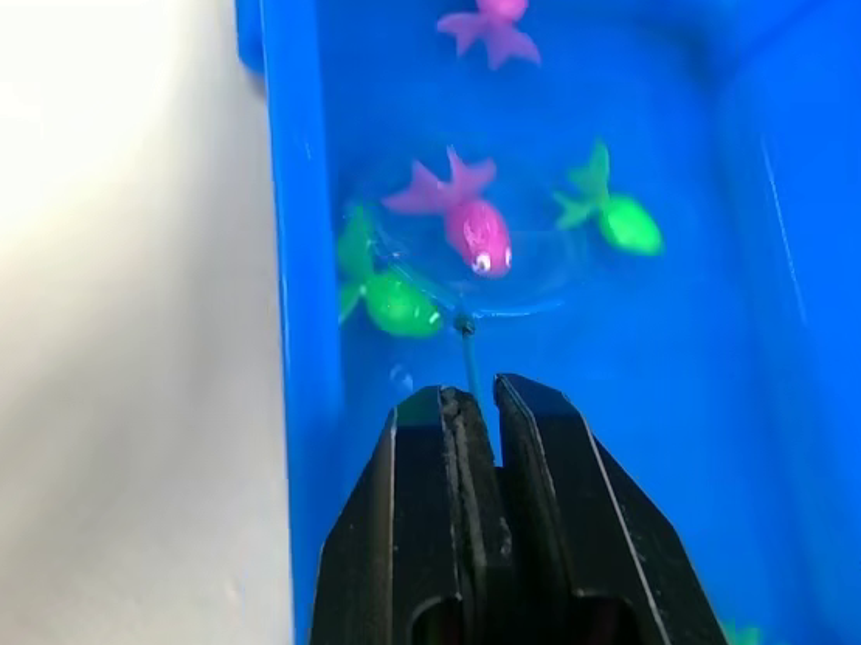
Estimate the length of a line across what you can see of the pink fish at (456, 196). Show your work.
Actual span: about 3.3 cm
Opposite edges: (412, 164), (507, 234)
Span in the image = sqrt((507 - 412)^2 + (234 - 164)^2) = 118 px
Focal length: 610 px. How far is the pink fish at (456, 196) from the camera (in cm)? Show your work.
Distance = focal length * actual span / span in the image = 610 * 3.3 / 118 = 17.1 cm
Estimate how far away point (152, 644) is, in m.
0.148
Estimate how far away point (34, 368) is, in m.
0.157
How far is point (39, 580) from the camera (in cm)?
14.4
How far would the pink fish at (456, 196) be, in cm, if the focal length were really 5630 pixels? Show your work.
Distance = focal length * actual span / span in the image = 5630 * 3.3 / 118 = 157.4 cm
